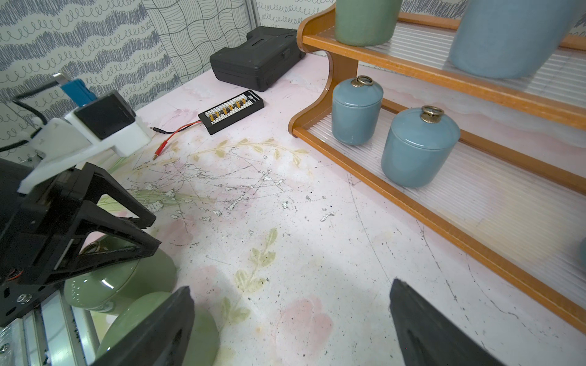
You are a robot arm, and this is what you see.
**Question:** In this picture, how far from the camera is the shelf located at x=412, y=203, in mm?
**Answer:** 272 mm

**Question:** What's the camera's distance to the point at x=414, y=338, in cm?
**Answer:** 7.9 cm

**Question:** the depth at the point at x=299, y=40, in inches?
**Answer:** 12.0 in

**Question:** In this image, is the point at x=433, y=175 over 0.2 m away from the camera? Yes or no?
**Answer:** yes

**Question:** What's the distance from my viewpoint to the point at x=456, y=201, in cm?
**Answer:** 28.4 cm

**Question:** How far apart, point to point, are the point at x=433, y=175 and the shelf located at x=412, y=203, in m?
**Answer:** 0.044 m

